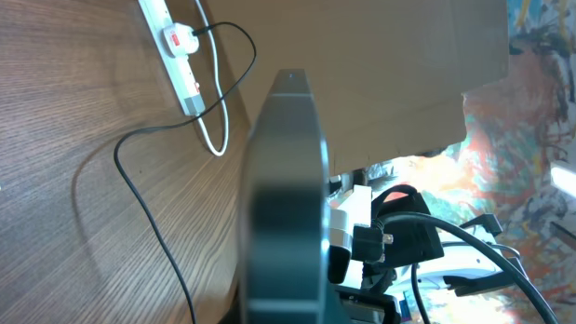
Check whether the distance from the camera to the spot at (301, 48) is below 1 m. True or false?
true
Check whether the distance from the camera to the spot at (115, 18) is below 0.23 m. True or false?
false
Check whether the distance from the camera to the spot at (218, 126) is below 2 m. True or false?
true
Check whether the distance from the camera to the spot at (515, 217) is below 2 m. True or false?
false
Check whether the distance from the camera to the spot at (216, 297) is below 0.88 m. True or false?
true
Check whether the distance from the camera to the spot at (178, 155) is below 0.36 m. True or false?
false
